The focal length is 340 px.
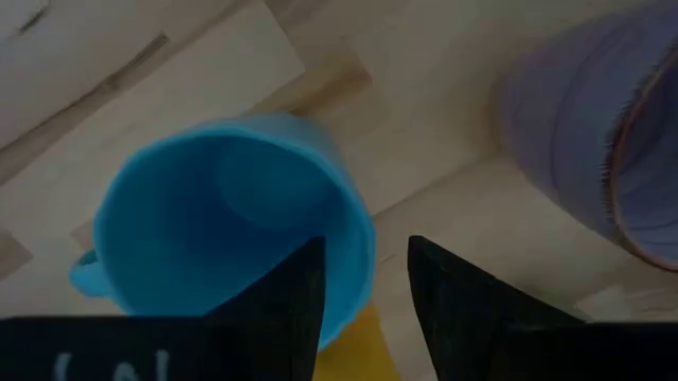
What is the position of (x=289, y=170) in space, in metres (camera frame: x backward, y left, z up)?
(-0.196, 0.029, 0.013)

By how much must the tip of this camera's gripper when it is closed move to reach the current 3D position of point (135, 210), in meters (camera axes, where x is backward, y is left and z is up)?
(-0.012, 0.084, 0.013)

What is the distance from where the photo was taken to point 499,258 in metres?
0.23

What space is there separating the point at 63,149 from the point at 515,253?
0.28 metres

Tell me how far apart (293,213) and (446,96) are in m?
0.11

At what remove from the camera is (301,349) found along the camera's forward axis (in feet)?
0.23

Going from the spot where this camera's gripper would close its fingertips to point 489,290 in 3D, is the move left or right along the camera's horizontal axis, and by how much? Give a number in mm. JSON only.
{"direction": "right", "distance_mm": 20}

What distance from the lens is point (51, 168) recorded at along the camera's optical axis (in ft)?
0.62

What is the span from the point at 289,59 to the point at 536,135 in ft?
0.40

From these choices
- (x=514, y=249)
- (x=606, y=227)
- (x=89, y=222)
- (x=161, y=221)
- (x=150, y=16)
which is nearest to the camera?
(x=606, y=227)

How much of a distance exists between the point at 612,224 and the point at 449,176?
105mm

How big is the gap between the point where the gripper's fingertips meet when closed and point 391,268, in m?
0.12

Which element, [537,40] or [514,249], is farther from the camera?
[514,249]

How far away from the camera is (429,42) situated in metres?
0.18

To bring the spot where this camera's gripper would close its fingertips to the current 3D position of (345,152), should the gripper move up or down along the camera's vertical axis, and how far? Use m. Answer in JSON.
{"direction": "up", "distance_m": 0.042}

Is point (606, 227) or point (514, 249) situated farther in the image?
point (514, 249)

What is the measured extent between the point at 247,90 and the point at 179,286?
10.3 centimetres

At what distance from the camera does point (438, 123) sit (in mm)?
192

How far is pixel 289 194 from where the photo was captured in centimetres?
20.0

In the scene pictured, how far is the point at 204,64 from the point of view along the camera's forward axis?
0.571 feet

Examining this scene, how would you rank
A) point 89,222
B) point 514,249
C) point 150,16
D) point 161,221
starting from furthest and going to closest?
point 514,249 → point 89,222 → point 150,16 → point 161,221

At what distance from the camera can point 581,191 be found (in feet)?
0.36

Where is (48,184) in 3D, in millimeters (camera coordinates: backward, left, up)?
(-191, 165, 5)

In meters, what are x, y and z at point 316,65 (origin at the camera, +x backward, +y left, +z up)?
(-0.178, 0.013, 0.067)

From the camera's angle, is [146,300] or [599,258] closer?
[146,300]

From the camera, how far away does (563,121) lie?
0.375ft

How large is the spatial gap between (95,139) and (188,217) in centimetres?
7.8
